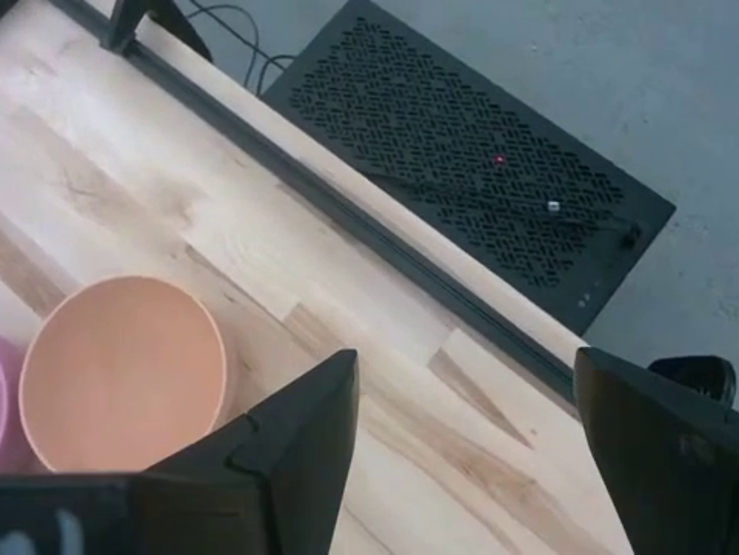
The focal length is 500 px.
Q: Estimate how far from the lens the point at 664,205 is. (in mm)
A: 665 millimeters
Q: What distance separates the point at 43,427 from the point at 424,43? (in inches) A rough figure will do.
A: 27 inches
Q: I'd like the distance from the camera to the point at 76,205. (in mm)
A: 484 millimeters
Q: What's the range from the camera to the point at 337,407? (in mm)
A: 88 millimeters
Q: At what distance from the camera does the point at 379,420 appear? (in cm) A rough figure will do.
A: 40 centimeters
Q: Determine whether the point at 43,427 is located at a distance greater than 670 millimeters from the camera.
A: nope
